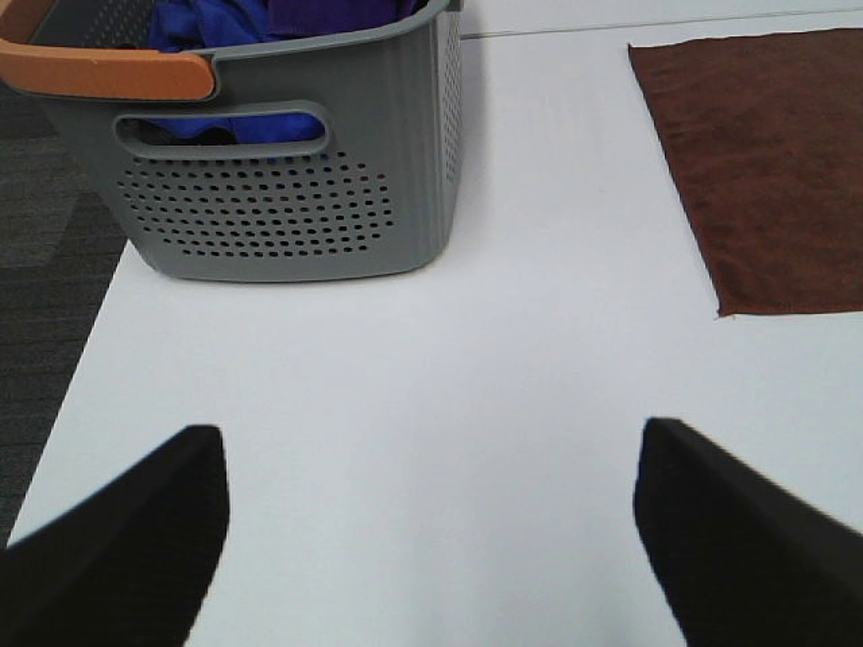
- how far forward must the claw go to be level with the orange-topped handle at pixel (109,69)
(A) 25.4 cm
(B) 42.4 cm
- A
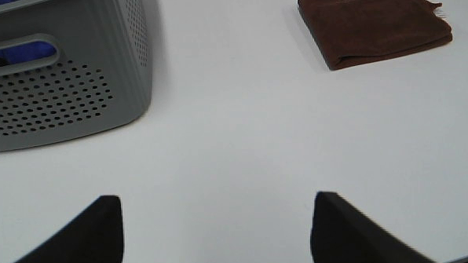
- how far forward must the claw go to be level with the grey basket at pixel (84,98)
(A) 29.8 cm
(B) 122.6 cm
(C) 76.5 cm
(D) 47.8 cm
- A
